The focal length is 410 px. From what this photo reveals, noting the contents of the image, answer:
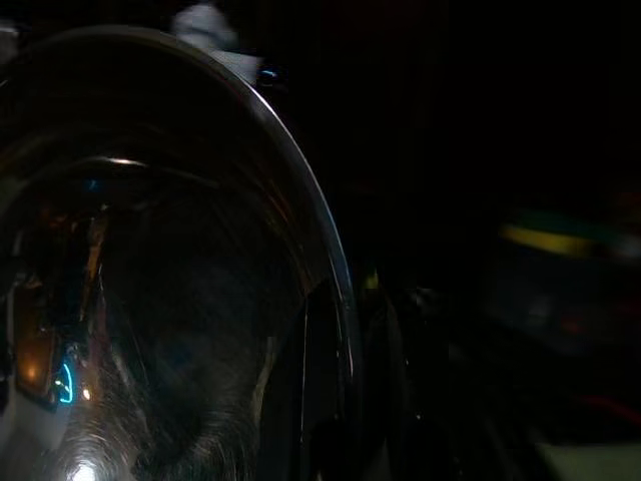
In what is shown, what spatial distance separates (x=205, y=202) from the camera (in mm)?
130

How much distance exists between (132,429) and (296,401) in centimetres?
9.1

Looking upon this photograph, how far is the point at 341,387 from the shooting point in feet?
0.239

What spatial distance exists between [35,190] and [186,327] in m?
0.074

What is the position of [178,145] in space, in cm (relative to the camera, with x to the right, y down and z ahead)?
(-4.4, -2.7, 12.5)

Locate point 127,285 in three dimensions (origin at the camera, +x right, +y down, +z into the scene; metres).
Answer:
(-0.067, 0.017, 0.140)

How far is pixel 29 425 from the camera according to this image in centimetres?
14.1

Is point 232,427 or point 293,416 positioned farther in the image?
point 232,427

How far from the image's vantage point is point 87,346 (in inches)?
5.55

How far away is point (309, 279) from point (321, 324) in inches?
0.92

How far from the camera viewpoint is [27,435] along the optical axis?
0.141m

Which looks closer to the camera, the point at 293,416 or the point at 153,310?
the point at 293,416

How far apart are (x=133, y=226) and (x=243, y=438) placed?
0.078m

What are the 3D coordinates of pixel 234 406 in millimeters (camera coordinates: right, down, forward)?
(-26, 51, 121)

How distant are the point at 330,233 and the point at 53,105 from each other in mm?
99

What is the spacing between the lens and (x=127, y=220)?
14.0cm

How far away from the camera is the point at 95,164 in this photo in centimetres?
13.7

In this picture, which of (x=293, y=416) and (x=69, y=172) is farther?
(x=69, y=172)

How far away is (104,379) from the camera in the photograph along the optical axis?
13.7 centimetres

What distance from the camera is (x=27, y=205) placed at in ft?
0.473

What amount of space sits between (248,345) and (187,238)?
0.132 ft
